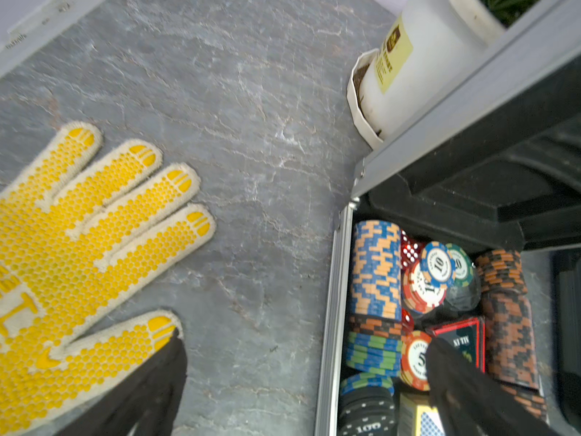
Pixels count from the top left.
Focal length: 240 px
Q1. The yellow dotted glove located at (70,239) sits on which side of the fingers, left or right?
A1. Left

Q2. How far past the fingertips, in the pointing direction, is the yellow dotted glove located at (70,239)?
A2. 7.7 centimetres

